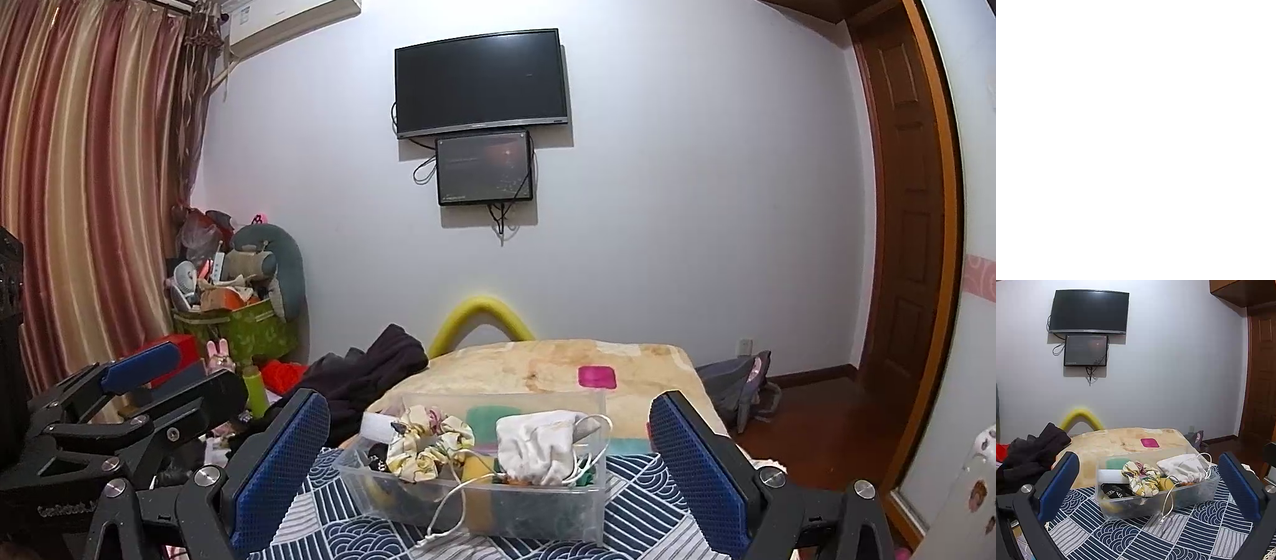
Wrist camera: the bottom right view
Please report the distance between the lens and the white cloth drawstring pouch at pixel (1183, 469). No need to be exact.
0.3 m
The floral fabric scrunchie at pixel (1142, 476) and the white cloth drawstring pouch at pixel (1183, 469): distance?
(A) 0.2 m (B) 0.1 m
B
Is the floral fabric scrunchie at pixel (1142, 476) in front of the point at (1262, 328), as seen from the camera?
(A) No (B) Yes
B
